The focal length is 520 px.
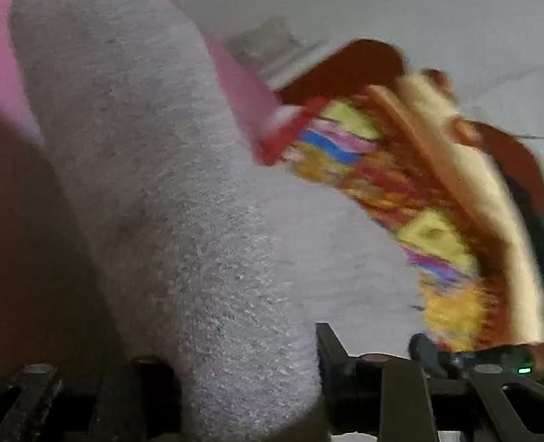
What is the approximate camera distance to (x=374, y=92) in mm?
944

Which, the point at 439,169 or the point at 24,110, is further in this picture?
the point at 439,169

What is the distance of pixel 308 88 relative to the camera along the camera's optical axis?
150.3 cm

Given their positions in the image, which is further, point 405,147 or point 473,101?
point 473,101

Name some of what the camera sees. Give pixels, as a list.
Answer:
- grey fleece pants (160,176)

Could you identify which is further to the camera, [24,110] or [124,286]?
[24,110]

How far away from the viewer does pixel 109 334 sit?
0.770 ft

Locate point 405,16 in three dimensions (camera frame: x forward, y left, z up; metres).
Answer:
(1.583, -0.447, 0.680)

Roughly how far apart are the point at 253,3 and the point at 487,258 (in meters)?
1.449

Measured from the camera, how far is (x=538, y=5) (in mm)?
1402

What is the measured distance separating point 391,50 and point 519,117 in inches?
16.89

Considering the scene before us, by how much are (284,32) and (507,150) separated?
0.801 metres

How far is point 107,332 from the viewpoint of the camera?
235mm

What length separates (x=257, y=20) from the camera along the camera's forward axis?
181.0 centimetres

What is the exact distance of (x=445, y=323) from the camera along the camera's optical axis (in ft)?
2.514

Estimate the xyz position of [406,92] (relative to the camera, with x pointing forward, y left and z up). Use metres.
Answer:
(0.934, -0.256, 0.242)

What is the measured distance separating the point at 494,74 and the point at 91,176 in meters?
1.524

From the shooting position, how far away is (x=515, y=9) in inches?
56.45
